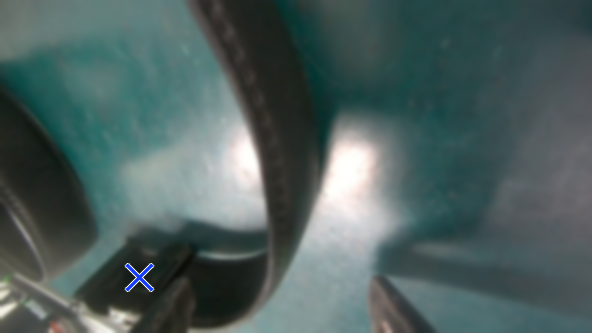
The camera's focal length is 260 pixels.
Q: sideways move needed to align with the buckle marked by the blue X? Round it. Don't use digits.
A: left: eight centimetres
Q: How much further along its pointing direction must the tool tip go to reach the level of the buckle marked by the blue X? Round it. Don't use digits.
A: four centimetres
